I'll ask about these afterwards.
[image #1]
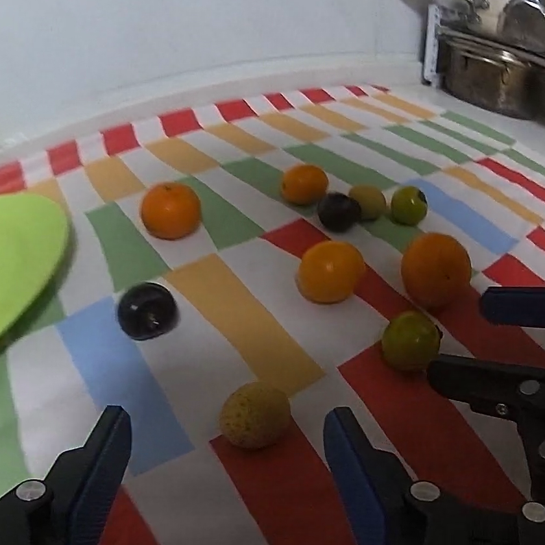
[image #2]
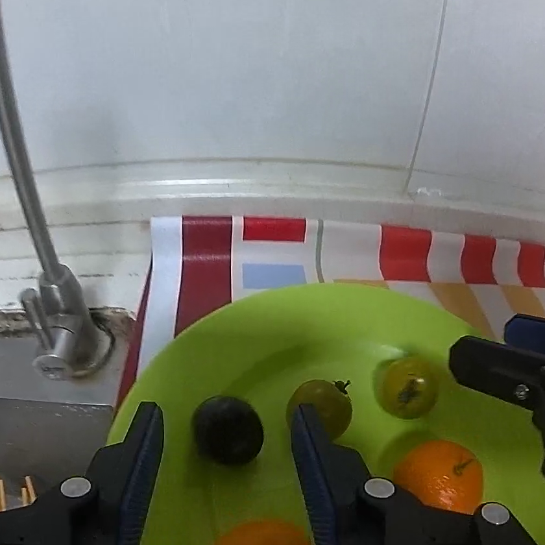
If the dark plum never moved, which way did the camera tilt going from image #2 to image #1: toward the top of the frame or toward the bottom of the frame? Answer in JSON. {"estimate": "toward the bottom of the frame"}
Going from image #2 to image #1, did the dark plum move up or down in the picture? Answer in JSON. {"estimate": "up"}
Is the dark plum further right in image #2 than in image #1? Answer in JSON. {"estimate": "yes"}
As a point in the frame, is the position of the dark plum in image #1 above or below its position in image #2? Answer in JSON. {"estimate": "above"}
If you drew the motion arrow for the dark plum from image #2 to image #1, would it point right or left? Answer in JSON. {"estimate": "left"}
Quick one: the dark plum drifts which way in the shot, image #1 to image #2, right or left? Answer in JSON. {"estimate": "right"}
